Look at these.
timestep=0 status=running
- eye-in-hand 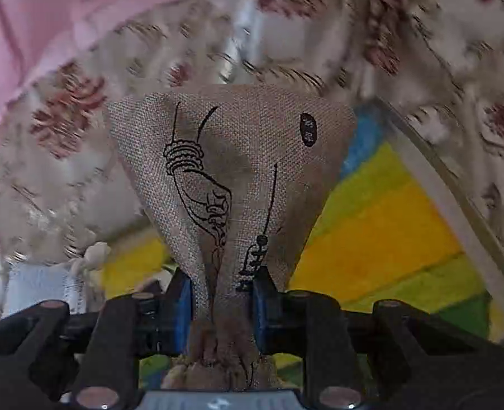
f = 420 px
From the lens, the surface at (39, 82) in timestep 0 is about 0.63 meters away.
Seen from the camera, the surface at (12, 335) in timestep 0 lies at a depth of 0.07 meters.
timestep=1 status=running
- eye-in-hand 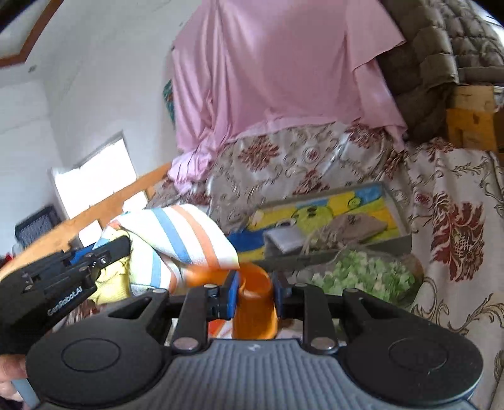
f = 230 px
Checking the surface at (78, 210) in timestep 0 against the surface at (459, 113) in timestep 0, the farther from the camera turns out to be the surface at (78, 210) in timestep 0.
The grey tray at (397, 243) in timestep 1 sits 0.31 meters from the camera.
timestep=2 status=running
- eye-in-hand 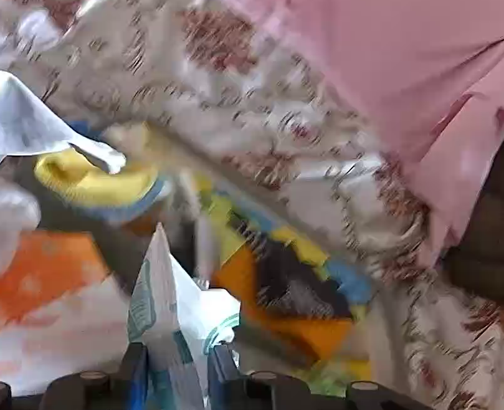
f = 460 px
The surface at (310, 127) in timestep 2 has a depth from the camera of 0.68 meters.
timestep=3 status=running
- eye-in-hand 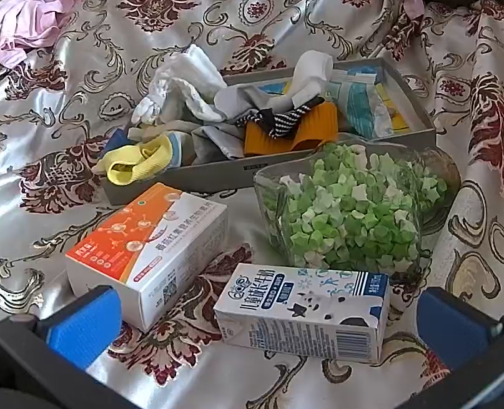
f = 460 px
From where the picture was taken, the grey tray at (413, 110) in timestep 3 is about 0.51 meters away.
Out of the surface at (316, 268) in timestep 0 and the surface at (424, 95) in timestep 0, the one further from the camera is the surface at (424, 95) in timestep 0.
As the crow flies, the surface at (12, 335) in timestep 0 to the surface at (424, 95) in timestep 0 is 0.38 meters.
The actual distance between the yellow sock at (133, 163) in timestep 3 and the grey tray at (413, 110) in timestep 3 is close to 0.32 meters.
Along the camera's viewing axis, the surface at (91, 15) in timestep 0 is 0.62 meters out.
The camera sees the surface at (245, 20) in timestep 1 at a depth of 0.89 meters.
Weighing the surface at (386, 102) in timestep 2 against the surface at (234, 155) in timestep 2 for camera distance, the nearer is the surface at (234, 155) in timestep 2.
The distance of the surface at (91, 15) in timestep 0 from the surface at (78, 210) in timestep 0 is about 0.37 meters.
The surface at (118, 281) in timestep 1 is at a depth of 0.18 meters.
